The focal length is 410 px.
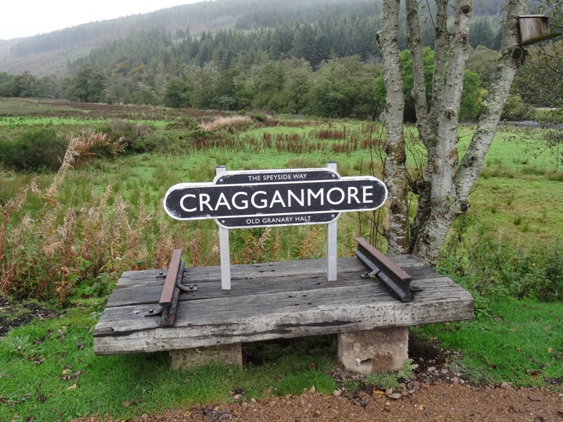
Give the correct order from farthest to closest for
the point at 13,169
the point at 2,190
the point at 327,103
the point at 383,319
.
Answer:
the point at 327,103, the point at 13,169, the point at 2,190, the point at 383,319

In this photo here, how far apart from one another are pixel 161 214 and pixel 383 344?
4.16 metres

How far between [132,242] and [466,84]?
2921 cm

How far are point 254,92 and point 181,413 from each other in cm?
4512

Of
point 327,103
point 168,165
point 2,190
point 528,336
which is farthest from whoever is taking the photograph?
point 327,103

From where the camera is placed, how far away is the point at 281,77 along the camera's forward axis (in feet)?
146

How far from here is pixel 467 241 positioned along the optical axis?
6.38 meters

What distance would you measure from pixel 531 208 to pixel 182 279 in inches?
333

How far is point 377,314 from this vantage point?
2500 millimetres

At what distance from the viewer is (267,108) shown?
1635 inches

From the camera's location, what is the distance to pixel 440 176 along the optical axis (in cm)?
365

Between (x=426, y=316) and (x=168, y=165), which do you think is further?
(x=168, y=165)

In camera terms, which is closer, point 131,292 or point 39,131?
point 131,292

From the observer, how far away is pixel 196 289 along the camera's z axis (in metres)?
2.84

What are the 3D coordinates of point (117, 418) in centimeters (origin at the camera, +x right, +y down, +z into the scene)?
(-91, 115, 228)

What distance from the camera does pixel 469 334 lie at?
3186mm

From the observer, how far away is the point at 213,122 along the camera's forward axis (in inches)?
918

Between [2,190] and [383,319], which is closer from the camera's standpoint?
[383,319]

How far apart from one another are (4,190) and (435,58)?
24.3 feet

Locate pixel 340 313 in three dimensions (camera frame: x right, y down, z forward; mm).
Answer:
(357, 614, 2473)

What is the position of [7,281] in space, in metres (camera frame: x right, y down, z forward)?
(-2.50, 0.65, 3.76)

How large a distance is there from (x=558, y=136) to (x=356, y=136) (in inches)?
543

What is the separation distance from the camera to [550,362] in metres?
2.86
